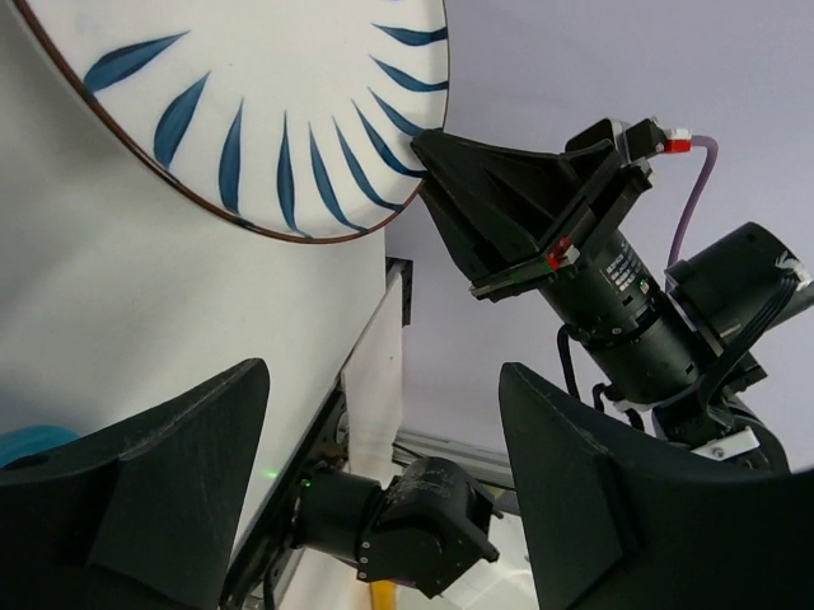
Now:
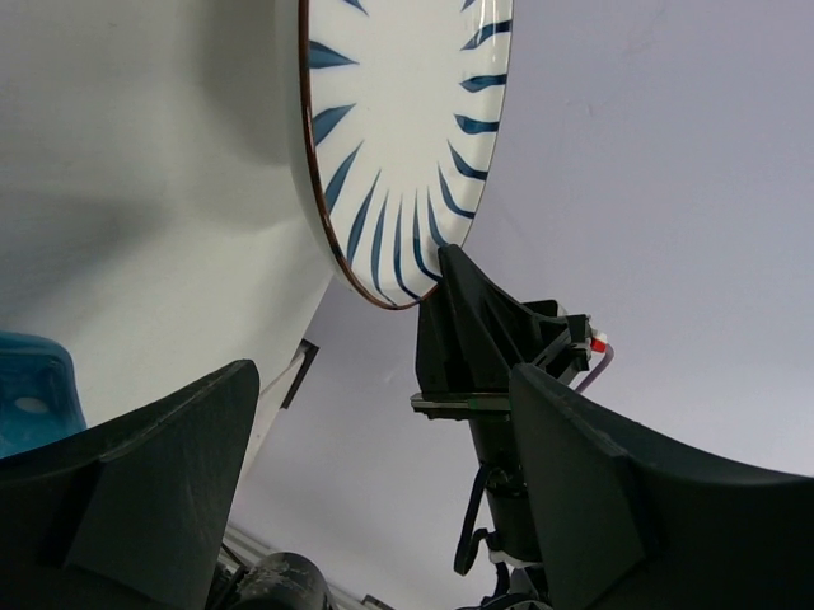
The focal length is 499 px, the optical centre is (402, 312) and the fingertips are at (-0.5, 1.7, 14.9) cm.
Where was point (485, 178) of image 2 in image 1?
[446, 35]
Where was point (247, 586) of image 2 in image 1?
[392, 497]
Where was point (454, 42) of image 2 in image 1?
out of view
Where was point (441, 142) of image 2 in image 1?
[363, 30]
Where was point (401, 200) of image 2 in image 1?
[334, 121]
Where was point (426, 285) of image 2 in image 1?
[409, 186]
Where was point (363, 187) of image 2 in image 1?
[271, 141]
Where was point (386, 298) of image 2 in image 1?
[353, 227]
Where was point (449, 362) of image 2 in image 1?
[476, 247]
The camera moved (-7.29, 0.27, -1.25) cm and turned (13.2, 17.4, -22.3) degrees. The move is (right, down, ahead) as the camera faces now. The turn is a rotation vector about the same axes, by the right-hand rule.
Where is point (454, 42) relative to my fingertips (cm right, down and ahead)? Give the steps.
Match in image 1: out of view, so can't triangulate
Depth ≈ 24.4 cm
Right of the camera ≈ 2.6 cm
Down from the camera ≈ -13.4 cm
From the fingertips = (right, down, depth) - fingertips = (2.6, -13.4, 24.4) - (-0.5, 1.7, 14.9) = (3.1, -15.1, 9.5) cm
Between the fingers? no
